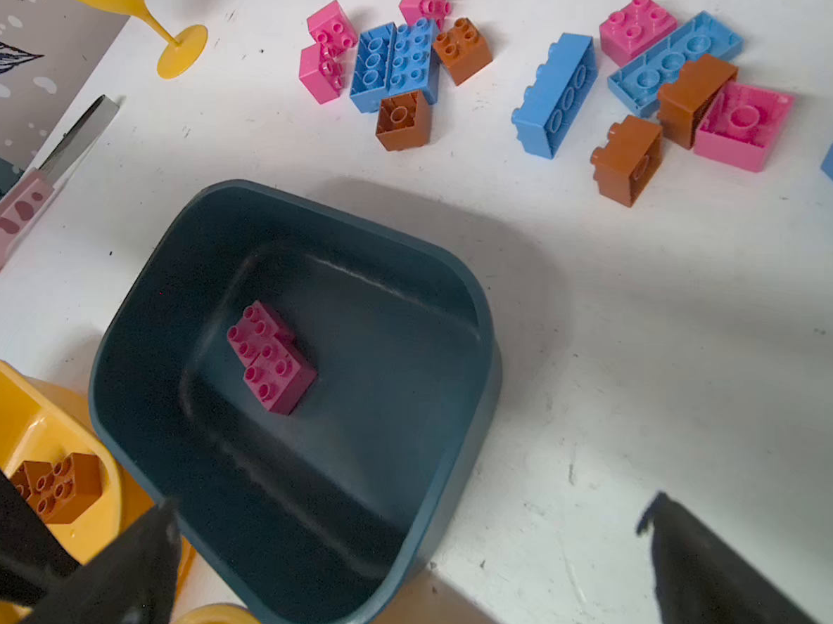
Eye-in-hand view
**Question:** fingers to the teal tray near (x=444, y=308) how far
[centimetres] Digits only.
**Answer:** 18.6

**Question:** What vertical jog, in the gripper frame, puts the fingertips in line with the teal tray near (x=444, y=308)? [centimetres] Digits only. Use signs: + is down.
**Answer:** 6.5

